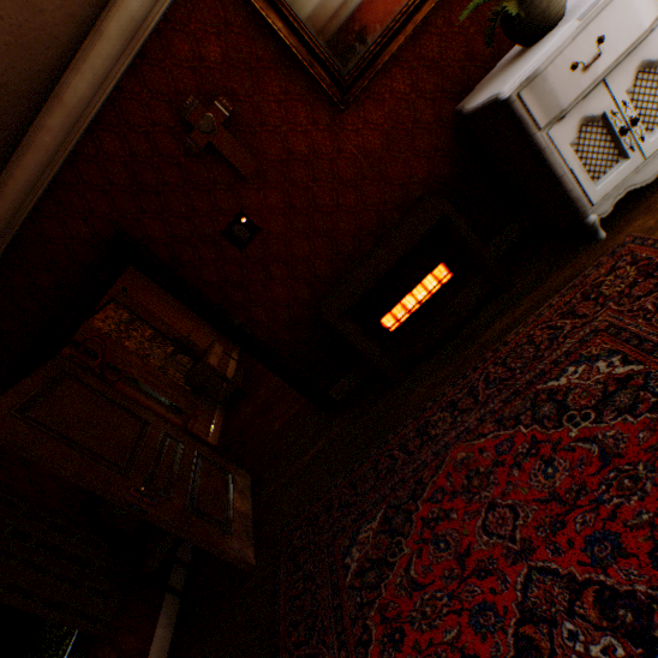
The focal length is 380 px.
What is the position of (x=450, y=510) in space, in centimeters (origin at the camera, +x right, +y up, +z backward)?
(67, -101, -207)

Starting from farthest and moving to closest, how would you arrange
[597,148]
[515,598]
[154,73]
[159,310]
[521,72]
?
[159,310] → [154,73] → [597,148] → [521,72] → [515,598]

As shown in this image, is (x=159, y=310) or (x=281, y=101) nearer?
(x=281, y=101)

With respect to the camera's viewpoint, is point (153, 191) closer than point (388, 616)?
No

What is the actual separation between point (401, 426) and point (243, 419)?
3.34 metres

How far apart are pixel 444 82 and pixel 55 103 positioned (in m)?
2.68

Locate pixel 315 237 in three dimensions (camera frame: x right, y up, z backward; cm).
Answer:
(-12, 75, -321)

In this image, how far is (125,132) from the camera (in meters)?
2.80

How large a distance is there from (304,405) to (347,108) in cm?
293

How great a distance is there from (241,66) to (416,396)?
267 centimetres

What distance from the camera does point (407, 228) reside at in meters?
2.90

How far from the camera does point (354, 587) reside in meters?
2.18

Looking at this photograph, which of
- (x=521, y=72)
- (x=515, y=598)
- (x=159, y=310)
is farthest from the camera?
(x=159, y=310)

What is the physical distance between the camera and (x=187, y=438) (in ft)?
12.8

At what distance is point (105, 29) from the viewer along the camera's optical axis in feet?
8.16

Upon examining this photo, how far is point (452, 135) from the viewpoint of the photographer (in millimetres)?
3043

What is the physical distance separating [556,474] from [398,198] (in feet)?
7.46

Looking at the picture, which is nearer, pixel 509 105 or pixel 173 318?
pixel 509 105

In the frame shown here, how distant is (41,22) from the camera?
2104 mm

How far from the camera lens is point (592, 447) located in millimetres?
1777

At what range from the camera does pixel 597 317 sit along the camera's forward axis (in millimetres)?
2236

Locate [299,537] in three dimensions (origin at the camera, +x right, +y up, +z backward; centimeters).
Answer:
(-23, -161, -287)

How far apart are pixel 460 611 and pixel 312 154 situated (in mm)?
2991
